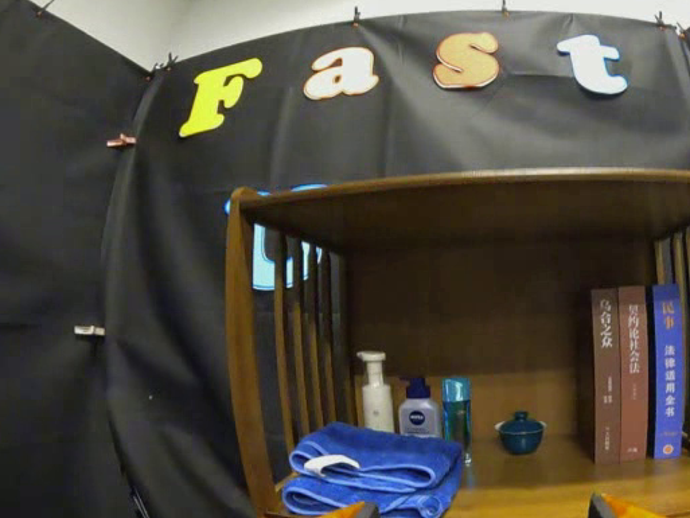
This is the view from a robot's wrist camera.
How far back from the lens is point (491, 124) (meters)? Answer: 1.169 m
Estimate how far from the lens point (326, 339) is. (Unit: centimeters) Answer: 67.6 cm
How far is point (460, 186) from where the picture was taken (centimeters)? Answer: 40.9 cm
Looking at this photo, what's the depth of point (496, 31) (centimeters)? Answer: 128.1 cm
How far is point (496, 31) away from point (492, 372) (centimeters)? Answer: 130.9 cm
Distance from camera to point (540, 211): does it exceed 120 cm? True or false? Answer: false
